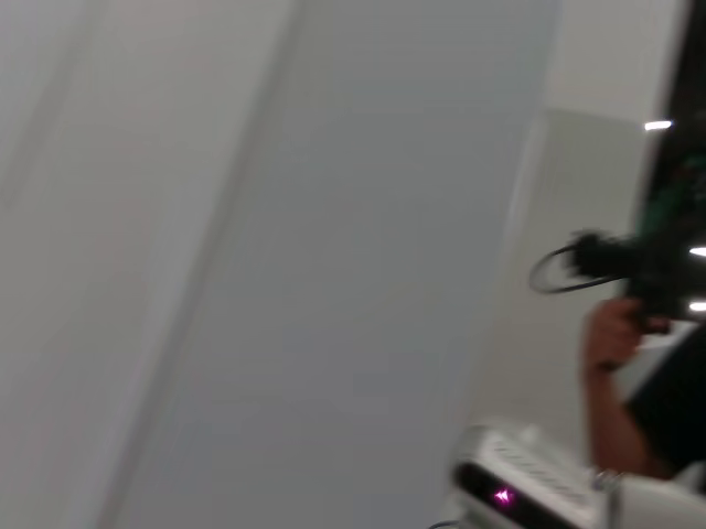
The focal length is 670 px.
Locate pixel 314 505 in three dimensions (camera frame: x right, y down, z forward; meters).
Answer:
(-0.032, 0.246, 0.698)

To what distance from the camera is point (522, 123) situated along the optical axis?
74.9cm

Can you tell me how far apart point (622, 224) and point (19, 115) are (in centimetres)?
95.3

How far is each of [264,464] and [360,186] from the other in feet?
1.050

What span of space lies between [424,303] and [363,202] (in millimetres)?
133

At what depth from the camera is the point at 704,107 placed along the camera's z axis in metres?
2.503

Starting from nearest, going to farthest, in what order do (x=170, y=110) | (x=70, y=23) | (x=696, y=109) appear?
(x=70, y=23) < (x=170, y=110) < (x=696, y=109)

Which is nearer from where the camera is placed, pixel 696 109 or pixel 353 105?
pixel 353 105

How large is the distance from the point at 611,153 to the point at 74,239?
0.915 meters

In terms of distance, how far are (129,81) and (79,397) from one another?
11.63 inches

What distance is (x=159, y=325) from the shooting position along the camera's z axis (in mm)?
730

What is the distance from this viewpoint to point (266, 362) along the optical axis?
73.6cm

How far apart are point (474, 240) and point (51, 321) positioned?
43.4cm

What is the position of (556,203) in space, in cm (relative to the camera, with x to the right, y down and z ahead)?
(35.8, -10.9, 114.7)

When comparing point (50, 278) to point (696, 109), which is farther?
point (696, 109)

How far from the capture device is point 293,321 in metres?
0.742

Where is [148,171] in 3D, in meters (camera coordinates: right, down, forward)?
(-0.188, -0.092, 0.645)

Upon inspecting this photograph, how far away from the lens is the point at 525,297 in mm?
1110

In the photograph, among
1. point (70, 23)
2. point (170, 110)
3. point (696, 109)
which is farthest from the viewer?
point (696, 109)

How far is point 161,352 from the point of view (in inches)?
28.90

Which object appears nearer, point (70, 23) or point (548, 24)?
point (70, 23)

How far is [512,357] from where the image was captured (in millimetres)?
1089

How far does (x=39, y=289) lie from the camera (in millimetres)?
549
